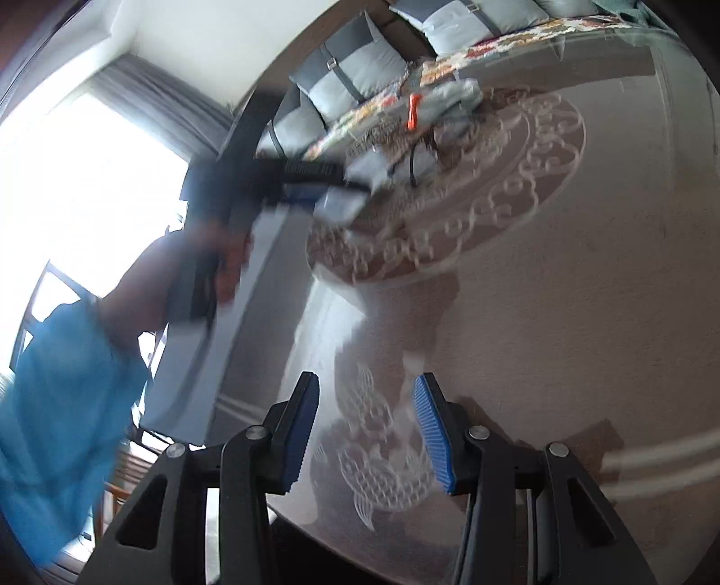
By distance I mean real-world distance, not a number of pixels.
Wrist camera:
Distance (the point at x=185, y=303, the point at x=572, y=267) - 25cm
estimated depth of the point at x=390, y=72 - 92cm
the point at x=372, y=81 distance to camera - 97cm
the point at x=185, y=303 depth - 18cm
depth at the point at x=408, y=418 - 15cm
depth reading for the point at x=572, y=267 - 12cm
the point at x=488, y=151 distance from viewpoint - 21cm
